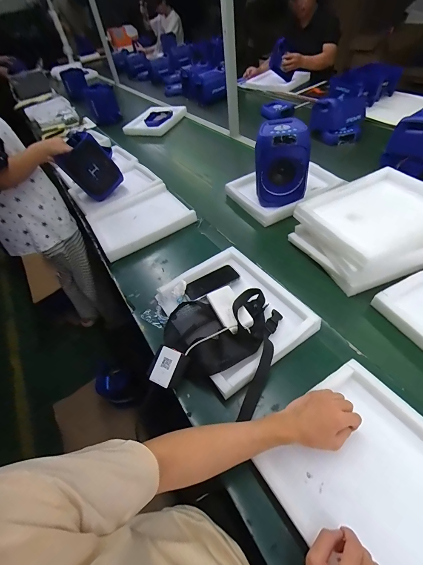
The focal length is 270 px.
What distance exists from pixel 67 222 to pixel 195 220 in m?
0.533

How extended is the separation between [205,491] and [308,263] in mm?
678

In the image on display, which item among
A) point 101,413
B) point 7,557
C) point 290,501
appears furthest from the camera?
point 101,413

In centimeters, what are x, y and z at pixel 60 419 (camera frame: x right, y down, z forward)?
(-69.6, 62.8, 126.5)

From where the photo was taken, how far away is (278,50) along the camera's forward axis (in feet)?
5.953

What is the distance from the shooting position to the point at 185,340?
0.696 metres

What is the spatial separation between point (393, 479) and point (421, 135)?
1.114m

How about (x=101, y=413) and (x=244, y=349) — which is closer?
(x=244, y=349)

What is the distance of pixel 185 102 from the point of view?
6.951 feet

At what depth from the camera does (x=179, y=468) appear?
422mm

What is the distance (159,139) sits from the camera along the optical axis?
1.902 m

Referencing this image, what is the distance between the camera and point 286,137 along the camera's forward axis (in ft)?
2.829

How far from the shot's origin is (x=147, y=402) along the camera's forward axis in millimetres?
1352

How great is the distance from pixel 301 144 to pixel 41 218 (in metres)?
0.942

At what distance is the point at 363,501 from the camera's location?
0.496 metres

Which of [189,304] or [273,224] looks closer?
[189,304]

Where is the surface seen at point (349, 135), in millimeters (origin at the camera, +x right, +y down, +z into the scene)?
(652, -696, 1302)

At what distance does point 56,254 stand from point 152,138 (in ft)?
3.601

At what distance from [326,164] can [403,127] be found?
1.075 ft

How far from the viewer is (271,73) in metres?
2.100

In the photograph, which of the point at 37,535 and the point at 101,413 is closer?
the point at 37,535

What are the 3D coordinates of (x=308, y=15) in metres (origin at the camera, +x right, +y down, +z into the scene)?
(0.675, -1.860, 1.918)

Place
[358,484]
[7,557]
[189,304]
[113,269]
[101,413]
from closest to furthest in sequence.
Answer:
[7,557] → [358,484] → [189,304] → [113,269] → [101,413]
